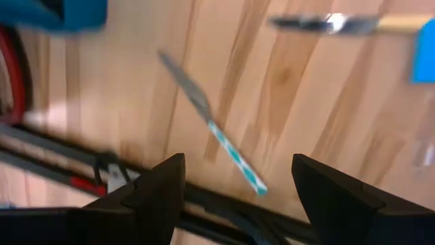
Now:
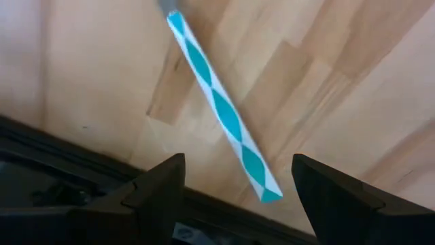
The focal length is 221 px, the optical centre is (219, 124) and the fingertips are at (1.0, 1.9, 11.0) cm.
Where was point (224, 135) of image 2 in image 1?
[235, 164]
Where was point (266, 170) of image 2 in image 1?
[257, 177]
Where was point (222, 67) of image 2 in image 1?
[229, 136]
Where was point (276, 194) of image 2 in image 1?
[264, 189]
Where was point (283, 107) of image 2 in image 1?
[255, 150]
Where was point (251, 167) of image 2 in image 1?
[249, 177]
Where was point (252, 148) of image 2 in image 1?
[248, 168]
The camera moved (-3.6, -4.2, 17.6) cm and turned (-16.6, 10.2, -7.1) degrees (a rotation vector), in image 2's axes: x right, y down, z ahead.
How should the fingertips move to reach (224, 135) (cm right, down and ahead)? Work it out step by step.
Match in image 1: (235, 164)
Lens distortion: small
Corrected for the turn = (235, 164) rotated by (16.6, -10.2, 7.1) degrees = (194, 99)
Parallax in y = 99 - 135 = -36 px
Pixels from centre = 99 - 124 = -25 px
Depth = (focal length * move down - pixels from centre * move ahead) / parallax = (221 * (-4.2) - (-25) * 17.6) / (-36) = (-928.2 - (-440)) / (-36) = -488.2 / (-36) = 13.6 cm
Right of the camera = (x - centre x) * depth / focal length = (224 - 219) * 13.6 / 221 = 0.3 cm
Down from the camera = (y - centre y) * depth / focal length = (135 - 124) * 13.6 / 221 = 0.7 cm
From the fingertips = (right, down, depth) - fingertips = (0.3, 0.7, 13.6) - (1.0, 1.9, 11.0) = (-0.7, -1.2, 2.6) cm
If I closed now, would that point be between the fingertips? no
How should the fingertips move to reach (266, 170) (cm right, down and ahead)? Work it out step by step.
Match in image 1: (257, 177)
Lens distortion: small
Corrected for the turn = (257, 177) rotated by (16.6, -10.2, 7.1) degrees = (214, 113)
Parallax in y = 113 - 170 = -57 px
Pixels from centre = 113 - 124 = -11 px
Depth = (focal length * move down - pixels from centre * move ahead) / parallax = (221 * (-4.2) - (-11) * 17.6) / (-57) = (-928.2 - (-193.6)) / (-57) = -734.6 / (-57) = 12.9 cm
Right of the camera = (x - centre x) * depth / focal length = (266 - 219) * 12.9 / 221 = 2.7 cm
Down from the camera = (y - centre y) * depth / focal length = (170 - 124) * 12.9 / 221 = 2.7 cm
From the fingertips = (right, down, depth) - fingertips = (2.7, 2.7, 12.9) - (1.0, 1.9, 11.0) = (1.7, 0.8, 1.9) cm
If I closed now, would that point be between the fingertips? no
